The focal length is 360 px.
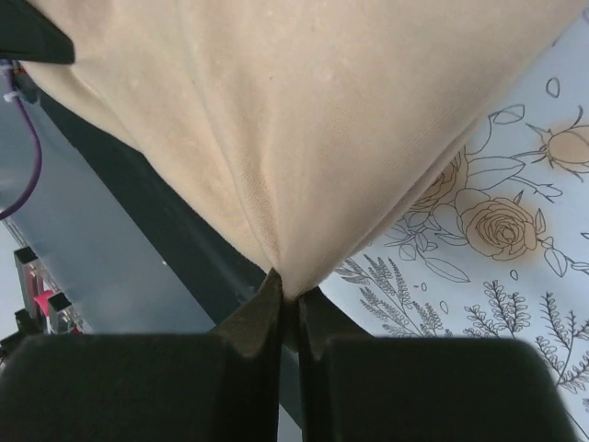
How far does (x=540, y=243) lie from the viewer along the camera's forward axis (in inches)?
5.34

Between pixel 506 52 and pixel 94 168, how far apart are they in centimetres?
35.1

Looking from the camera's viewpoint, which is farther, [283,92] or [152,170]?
[152,170]

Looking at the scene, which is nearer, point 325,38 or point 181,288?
point 325,38

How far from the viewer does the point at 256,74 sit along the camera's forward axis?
149 mm

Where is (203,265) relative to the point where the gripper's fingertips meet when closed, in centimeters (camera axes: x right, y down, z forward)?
(-7.2, 1.4, 14.3)

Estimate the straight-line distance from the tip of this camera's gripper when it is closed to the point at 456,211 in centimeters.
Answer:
7.3

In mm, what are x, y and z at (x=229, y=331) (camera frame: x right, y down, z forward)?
(-14, 23, 80)

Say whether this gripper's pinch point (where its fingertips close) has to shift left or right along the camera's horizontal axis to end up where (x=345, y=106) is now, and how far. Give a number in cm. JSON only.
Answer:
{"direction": "right", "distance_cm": 2.1}

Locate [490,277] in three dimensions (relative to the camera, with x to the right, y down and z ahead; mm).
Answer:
(83, 22, 153)

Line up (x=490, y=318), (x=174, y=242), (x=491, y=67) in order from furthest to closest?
1. (x=174, y=242)
2. (x=490, y=318)
3. (x=491, y=67)

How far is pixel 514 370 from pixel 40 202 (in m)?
0.601

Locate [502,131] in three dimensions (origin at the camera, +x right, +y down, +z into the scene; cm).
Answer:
(7.5, -3.4, 12.9)

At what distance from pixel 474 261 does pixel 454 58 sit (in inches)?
3.29

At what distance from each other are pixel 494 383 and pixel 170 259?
0.319 m

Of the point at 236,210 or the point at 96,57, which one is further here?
the point at 96,57

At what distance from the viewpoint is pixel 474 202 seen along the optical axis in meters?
0.145

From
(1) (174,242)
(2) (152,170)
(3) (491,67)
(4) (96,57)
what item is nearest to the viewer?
(3) (491,67)

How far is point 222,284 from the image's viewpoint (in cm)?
28.6

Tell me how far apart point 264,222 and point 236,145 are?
3.6cm

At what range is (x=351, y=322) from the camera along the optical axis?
8.5cm

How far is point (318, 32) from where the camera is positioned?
0.452 feet

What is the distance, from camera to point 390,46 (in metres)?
0.125

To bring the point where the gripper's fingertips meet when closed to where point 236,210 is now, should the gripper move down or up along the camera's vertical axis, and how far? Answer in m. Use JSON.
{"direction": "up", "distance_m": 0.025}

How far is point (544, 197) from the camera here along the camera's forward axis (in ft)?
0.423

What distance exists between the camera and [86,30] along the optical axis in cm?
18.0

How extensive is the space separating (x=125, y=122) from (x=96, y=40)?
4.4 centimetres
